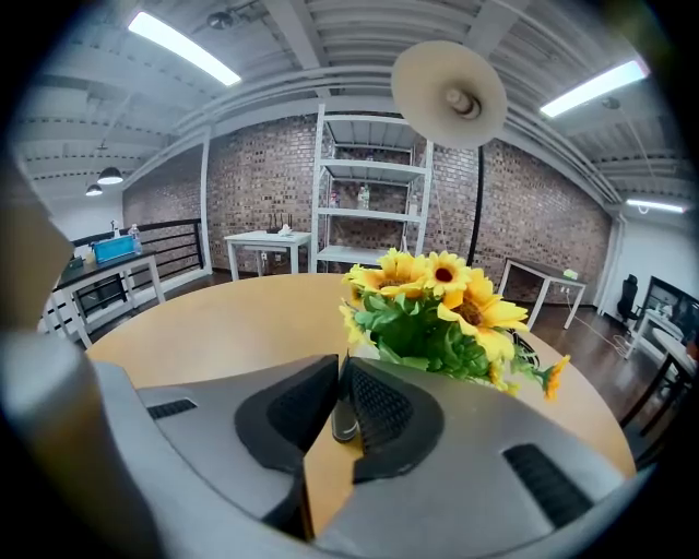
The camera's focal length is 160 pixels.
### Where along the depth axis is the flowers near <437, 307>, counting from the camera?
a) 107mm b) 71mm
a) 107mm

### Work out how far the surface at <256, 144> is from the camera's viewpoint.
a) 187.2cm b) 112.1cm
a) 187.2cm

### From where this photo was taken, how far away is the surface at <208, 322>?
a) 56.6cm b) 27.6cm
b) 27.6cm

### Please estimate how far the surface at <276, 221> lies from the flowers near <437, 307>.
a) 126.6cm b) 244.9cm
b) 244.9cm

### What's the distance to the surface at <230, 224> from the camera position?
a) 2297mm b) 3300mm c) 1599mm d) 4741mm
a) 2297mm

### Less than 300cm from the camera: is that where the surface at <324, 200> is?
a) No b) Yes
b) Yes

